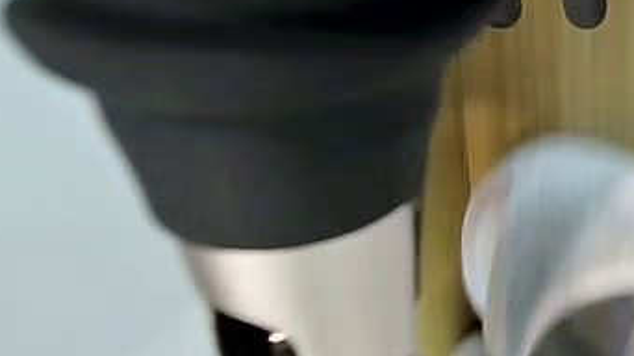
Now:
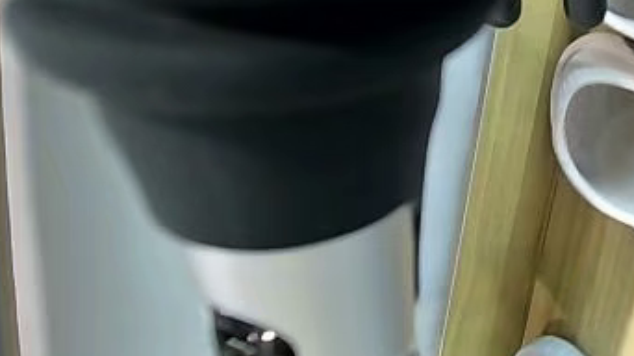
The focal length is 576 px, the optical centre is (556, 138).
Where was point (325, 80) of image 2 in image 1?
on the gripper
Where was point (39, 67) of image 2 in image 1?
on the gripper
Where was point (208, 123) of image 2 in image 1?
on the gripper
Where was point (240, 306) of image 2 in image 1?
on the gripper
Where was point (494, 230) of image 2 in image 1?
out of view
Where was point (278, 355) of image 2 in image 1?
on the gripper
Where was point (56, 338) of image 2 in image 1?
out of view
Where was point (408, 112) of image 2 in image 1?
on the gripper
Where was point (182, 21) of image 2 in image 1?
on the gripper
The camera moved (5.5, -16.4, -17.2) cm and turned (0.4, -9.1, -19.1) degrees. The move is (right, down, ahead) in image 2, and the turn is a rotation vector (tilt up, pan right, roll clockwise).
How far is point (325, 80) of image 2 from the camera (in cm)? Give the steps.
In image 1: it moves with the camera, so can't triangulate
Depth by eye ~ 4.6 cm
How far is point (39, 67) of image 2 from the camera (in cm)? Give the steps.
In image 1: it moves with the camera, so can't triangulate
Depth by eye ~ 4.5 cm
